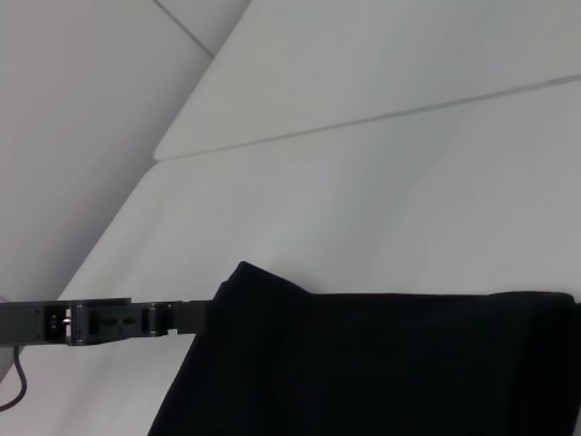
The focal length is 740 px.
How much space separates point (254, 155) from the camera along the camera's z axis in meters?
0.703

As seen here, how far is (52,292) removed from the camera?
890mm

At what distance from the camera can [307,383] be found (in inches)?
16.81

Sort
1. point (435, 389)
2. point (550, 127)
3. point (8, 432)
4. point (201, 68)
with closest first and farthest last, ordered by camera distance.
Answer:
point (435, 389)
point (550, 127)
point (8, 432)
point (201, 68)

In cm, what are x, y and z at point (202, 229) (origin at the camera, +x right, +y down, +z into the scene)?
(-8.0, 1.1, 68.5)

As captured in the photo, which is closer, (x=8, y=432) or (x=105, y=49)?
(x=8, y=432)

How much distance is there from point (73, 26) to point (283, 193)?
1.391 ft

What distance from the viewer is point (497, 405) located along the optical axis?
330 mm

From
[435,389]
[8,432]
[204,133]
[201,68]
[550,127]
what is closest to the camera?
[435,389]

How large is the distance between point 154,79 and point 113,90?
2.21 inches

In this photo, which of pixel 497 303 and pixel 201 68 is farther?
pixel 201 68

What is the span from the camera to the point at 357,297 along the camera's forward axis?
451 mm

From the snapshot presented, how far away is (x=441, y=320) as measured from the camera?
0.388 meters

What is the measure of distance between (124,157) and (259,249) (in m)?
0.405

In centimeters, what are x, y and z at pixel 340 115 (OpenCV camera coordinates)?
(4.2, -8.7, 63.1)

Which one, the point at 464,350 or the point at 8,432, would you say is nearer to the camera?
the point at 464,350

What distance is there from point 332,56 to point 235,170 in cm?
14.5

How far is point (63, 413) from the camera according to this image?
0.655 meters

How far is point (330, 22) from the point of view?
772mm

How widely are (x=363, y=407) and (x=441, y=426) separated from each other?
52mm

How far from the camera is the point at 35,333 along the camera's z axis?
1.591ft

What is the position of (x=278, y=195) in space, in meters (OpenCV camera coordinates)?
(-0.010, -0.019, 0.620)

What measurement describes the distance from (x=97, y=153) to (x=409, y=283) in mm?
581
